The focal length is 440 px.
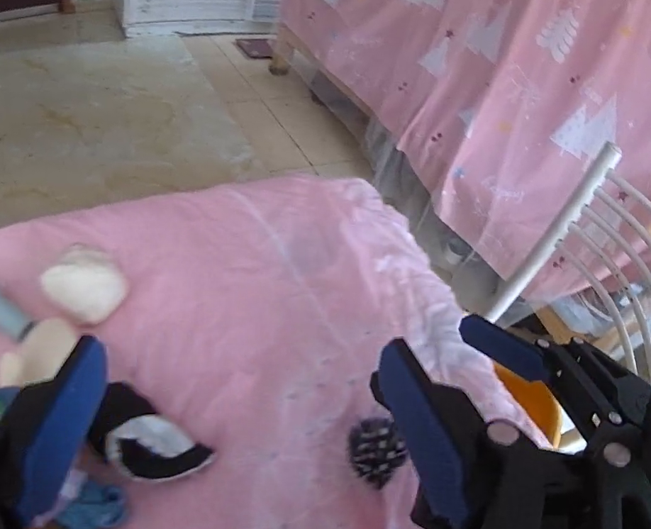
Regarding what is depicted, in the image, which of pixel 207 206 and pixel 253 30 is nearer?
pixel 207 206

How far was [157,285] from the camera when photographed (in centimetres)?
28.1

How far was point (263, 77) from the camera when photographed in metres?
2.06

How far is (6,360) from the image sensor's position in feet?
0.63

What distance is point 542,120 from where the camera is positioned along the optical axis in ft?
3.69

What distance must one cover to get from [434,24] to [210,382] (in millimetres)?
1450

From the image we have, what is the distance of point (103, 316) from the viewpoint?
0.809ft

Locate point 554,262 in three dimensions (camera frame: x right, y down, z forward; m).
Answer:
(0.645, 0.002, 1.099)

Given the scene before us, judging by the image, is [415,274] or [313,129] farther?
[313,129]

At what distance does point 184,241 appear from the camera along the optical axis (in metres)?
0.31

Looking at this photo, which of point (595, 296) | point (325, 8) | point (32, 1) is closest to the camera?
point (595, 296)

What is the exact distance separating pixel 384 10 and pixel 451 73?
39.2 centimetres

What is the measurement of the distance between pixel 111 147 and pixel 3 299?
1.43 metres

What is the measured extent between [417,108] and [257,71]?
105.8cm

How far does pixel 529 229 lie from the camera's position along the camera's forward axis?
1194 mm

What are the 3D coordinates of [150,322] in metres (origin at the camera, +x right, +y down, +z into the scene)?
(-0.111, 0.038, 0.264)

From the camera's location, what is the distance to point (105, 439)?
183 millimetres

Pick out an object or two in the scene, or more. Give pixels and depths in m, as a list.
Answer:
- pink tablecloth [236,287]: 0.298 m
- pink curtained bed [554,25]: 1.026 m
- white crumpled wad [84,285]: 0.237 m
